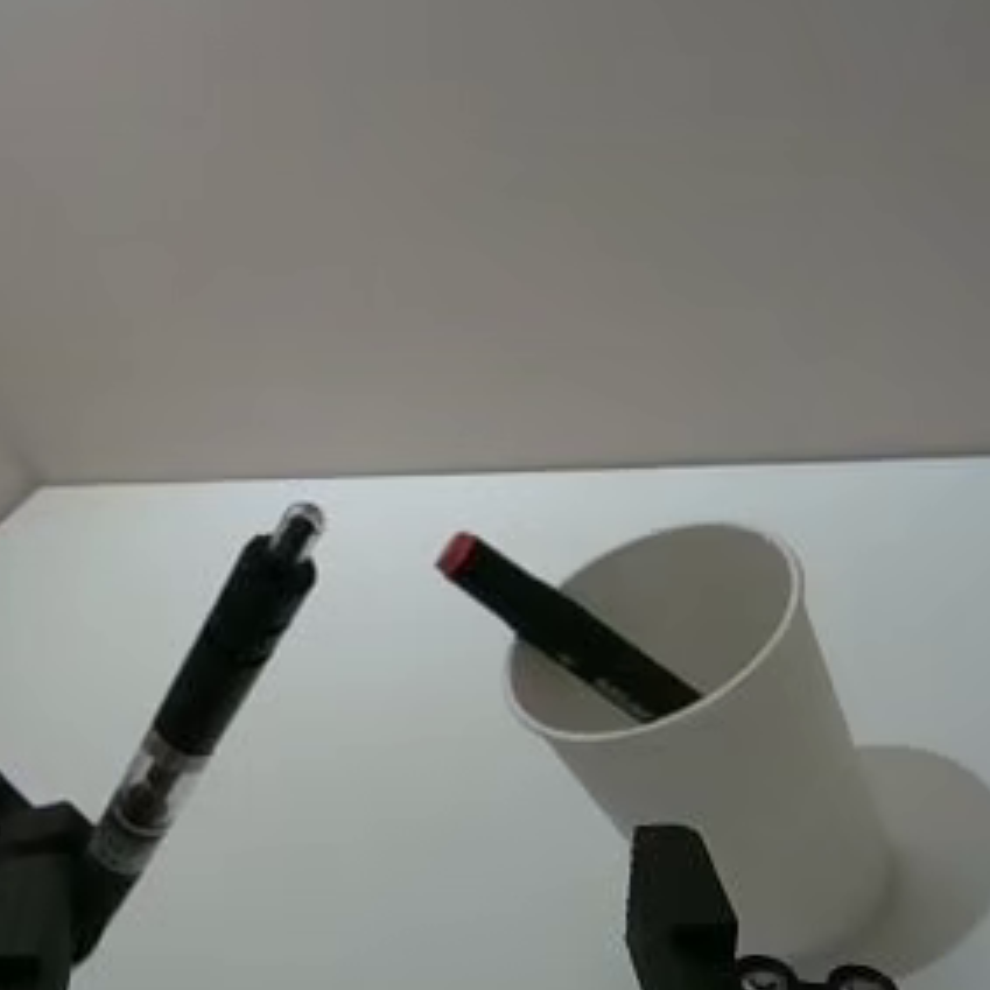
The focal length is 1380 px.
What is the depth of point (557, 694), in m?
0.409
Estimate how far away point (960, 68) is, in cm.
45.1
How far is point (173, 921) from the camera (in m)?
0.594
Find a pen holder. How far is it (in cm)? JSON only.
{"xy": [753, 764], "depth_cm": 35.3}
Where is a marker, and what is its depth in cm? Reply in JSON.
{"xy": [543, 617], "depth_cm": 40.0}
